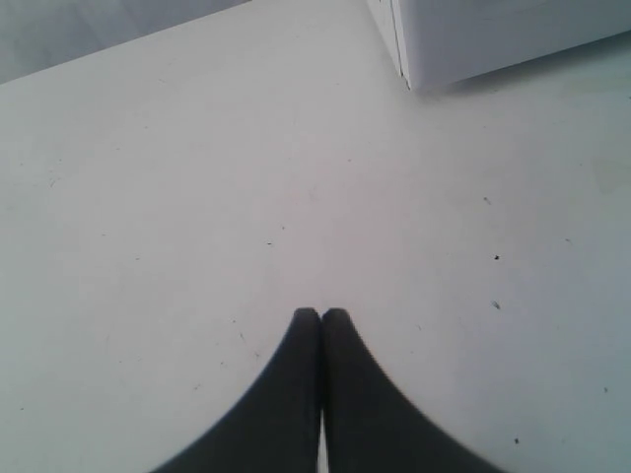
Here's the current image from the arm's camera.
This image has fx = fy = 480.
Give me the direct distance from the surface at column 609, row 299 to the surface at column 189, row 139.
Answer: The distance from the surface at column 609, row 299 to the surface at column 189, row 139 is 375 millimeters.
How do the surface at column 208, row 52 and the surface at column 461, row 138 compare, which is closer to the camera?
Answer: Of the surface at column 208, row 52 and the surface at column 461, row 138, the one in front from the camera's view is the surface at column 461, row 138.
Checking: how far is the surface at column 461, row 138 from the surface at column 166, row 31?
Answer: Taking depth into account, the surface at column 461, row 138 and the surface at column 166, row 31 are 482 millimeters apart.
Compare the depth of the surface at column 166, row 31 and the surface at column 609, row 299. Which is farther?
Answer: Comparing the surface at column 166, row 31 with the surface at column 609, row 299, the object at greater depth is the surface at column 166, row 31.
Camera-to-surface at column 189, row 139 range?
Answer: The camera sees the surface at column 189, row 139 at a depth of 480 millimeters.
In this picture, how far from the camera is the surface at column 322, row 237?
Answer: The z-distance from the camera to the surface at column 322, row 237 is 343 millimeters.
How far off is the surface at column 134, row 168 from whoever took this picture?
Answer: Seen from the camera, the surface at column 134, row 168 lies at a depth of 467 millimeters.
